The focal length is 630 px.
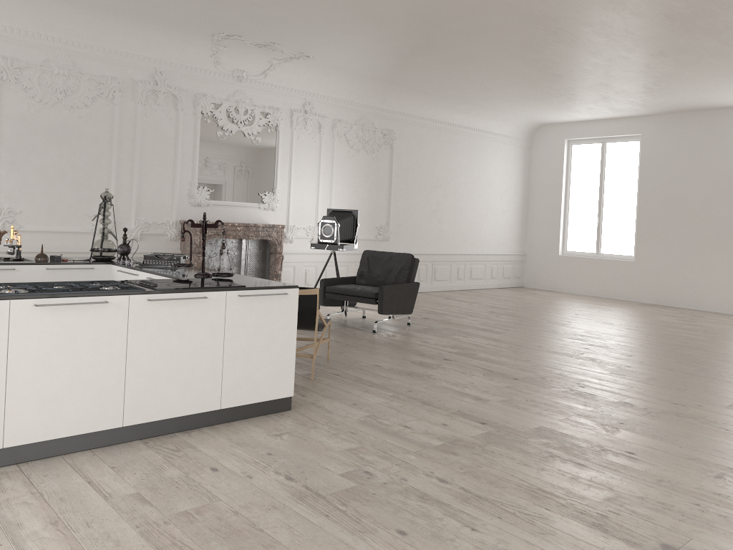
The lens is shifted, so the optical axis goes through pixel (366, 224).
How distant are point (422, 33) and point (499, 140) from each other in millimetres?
6415

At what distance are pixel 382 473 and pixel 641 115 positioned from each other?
11618mm

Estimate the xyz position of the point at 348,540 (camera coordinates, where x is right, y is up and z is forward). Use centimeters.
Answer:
(-8, -135, 270)

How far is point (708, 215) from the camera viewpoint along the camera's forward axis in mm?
12021

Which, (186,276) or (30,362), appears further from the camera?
(186,276)

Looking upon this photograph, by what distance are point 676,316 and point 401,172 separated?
17.9ft

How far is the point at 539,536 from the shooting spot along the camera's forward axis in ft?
9.25

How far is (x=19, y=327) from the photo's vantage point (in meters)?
3.29

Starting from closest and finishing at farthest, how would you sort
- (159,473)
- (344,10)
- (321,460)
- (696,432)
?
(159,473) → (321,460) → (696,432) → (344,10)

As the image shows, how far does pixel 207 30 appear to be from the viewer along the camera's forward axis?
8.51 m

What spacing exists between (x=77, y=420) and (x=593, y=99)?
34.5 feet

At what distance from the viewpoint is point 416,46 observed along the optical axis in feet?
28.7

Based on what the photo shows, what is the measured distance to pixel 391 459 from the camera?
144 inches

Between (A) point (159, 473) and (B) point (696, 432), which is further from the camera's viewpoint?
(B) point (696, 432)

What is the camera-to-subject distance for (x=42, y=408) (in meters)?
3.38

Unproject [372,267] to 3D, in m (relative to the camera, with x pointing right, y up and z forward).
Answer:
(0.08, -0.59, 8.65)

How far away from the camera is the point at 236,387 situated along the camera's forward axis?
13.7 ft

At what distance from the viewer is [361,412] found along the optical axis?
4.51 meters

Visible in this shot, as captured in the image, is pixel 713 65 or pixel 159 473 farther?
pixel 713 65

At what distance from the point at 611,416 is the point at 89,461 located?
3.59m

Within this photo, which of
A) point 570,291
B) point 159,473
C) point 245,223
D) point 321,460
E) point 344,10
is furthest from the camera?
point 570,291

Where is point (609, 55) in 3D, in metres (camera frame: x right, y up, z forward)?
(3.35, 2.33, 8.73)

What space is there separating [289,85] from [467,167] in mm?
4764
